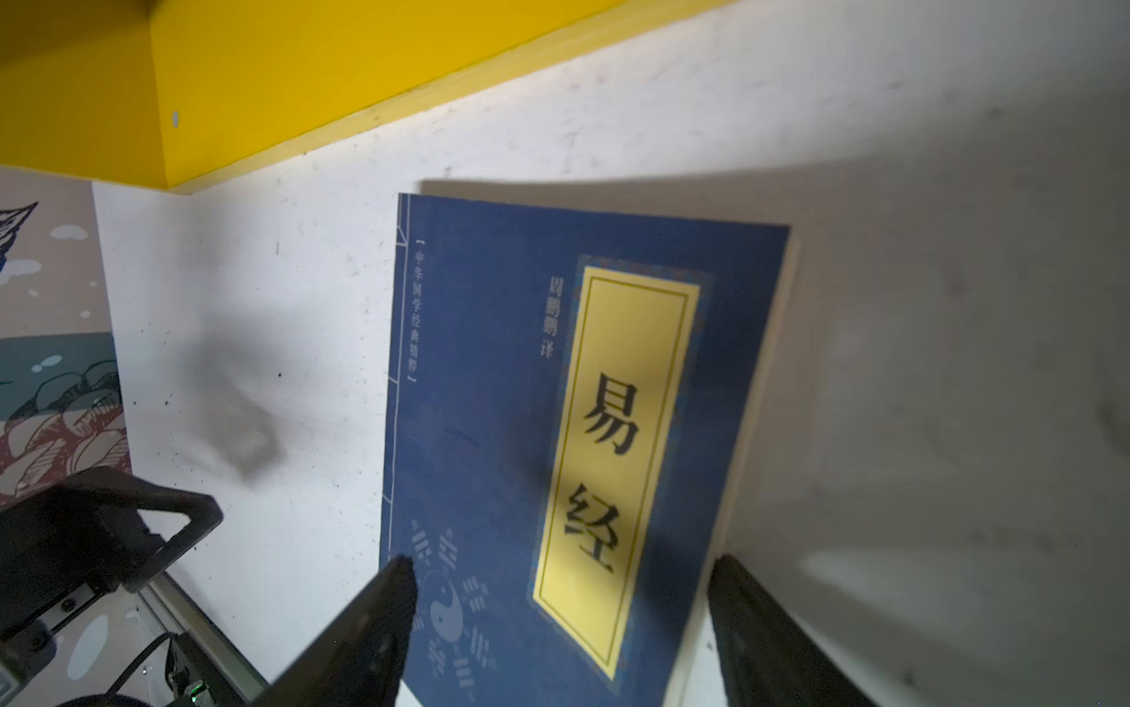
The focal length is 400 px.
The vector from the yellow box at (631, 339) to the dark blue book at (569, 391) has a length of 1 inch.
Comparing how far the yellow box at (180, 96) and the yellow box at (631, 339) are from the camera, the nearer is the yellow box at (631, 339).
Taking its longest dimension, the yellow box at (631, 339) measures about 4 inches.
